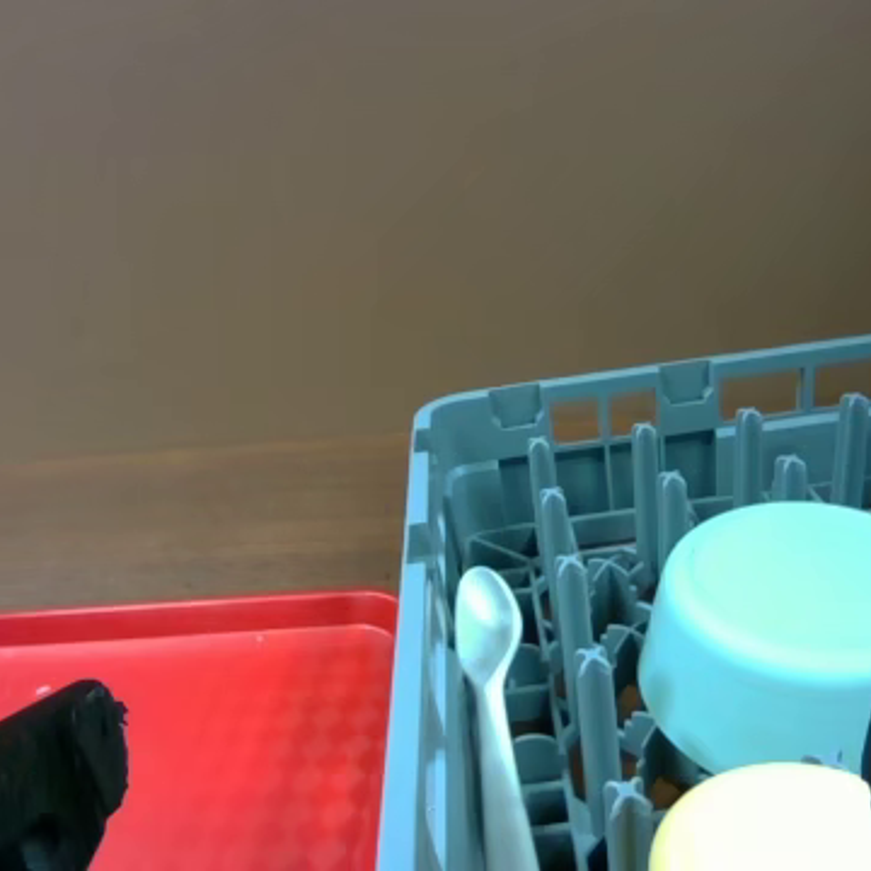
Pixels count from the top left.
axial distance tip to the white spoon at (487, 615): 19cm
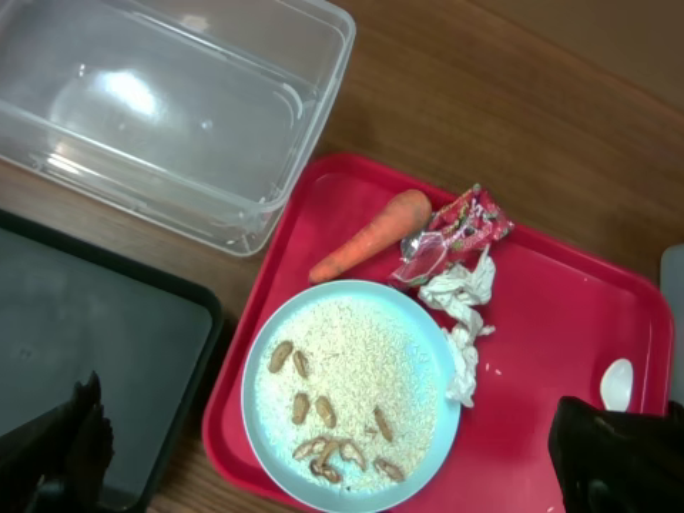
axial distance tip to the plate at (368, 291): 28cm
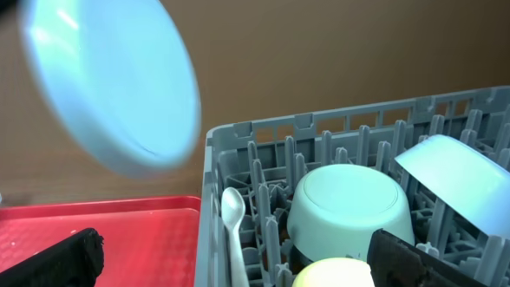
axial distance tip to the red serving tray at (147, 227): 23cm
